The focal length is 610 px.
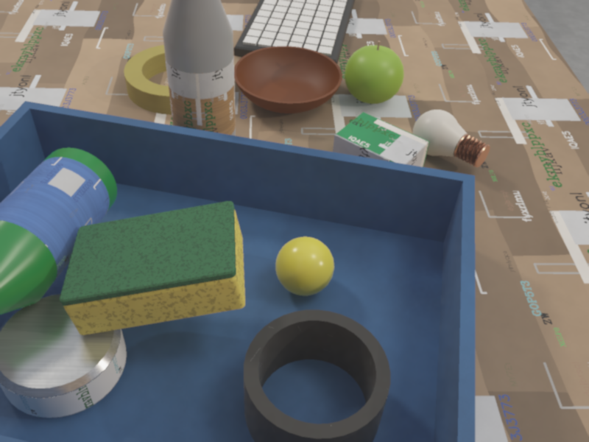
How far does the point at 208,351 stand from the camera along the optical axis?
453 mm

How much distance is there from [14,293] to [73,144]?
20.0 cm

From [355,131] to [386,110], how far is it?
12.1 cm

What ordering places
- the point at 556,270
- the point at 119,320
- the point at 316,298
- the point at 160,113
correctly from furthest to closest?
the point at 160,113, the point at 556,270, the point at 316,298, the point at 119,320

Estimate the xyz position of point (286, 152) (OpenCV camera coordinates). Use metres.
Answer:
(-0.007, -0.058, 0.514)

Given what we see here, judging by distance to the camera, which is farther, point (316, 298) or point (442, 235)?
point (442, 235)

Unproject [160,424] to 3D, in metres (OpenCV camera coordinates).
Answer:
(-0.090, 0.137, 0.410)

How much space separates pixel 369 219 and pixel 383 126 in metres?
0.109

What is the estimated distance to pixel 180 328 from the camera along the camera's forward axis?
0.467m

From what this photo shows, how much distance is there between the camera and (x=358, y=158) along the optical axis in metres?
0.511

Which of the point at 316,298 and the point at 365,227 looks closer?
the point at 316,298

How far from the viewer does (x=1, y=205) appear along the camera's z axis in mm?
430

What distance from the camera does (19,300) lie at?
0.406 m

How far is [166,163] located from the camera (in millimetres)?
551

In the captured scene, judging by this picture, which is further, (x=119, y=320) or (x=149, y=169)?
(x=149, y=169)

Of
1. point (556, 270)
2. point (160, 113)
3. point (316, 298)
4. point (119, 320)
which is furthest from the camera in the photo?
point (160, 113)

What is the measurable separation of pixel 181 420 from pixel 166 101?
0.368 m

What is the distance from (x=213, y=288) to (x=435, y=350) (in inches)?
7.16

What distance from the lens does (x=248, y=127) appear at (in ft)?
2.175

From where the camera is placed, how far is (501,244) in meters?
0.551

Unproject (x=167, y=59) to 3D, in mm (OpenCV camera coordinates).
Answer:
(-110, -140, 527)

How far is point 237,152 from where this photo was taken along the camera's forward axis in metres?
0.525

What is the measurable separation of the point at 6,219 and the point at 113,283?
0.292 feet
